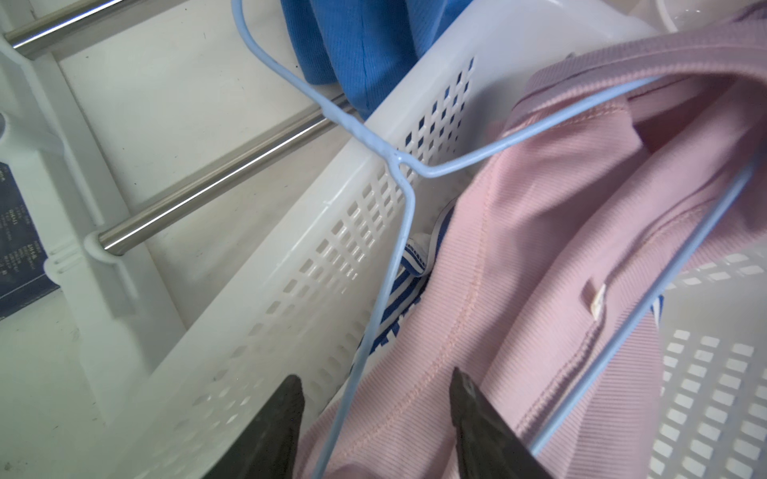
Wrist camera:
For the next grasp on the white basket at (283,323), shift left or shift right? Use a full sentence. Aligning the TCP with the white basket at (283,323) requires a shift to the left.
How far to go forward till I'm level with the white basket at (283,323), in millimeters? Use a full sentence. Along where the gripper points, the separation between its tips and the white basket at (283,323) is 33 mm.
